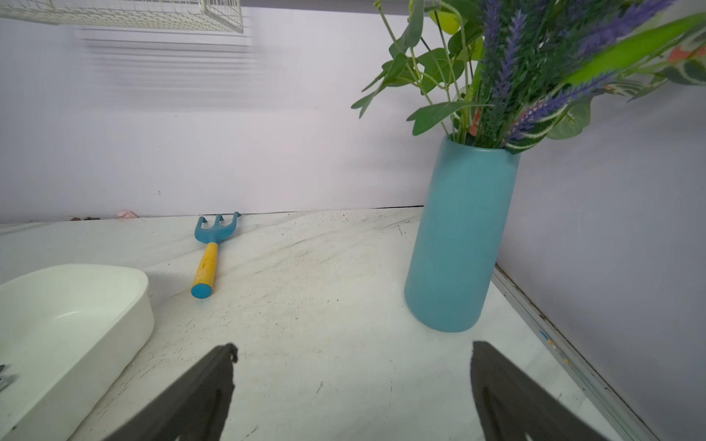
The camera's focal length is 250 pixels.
Operator question: is the yellow handle at (202, 290) to the gripper's left in this view?
Answer: yes
The yellow handle at (202, 290): how far in front of the fingers, along the direction the hand points? (in cm)
Answer: 19.7 centimetres
Estimate the straight-line distance from the gripper tips to the plant at (557, 52). (in cm)
Answer: 21.5 centimetres
